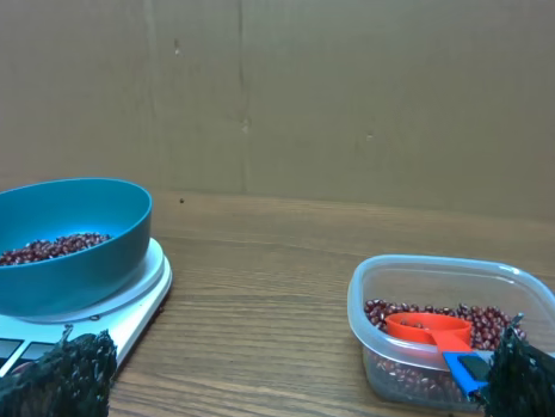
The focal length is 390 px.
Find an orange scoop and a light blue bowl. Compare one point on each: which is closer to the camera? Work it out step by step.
Orange scoop: pixel (445, 332), depth ≈ 26.7 cm
Light blue bowl: pixel (59, 208), depth ≈ 40.4 cm
Comparison: 26.7 < 40.4
Closer: orange scoop
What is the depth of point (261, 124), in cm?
59.5
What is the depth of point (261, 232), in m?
0.534
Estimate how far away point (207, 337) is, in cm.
35.2
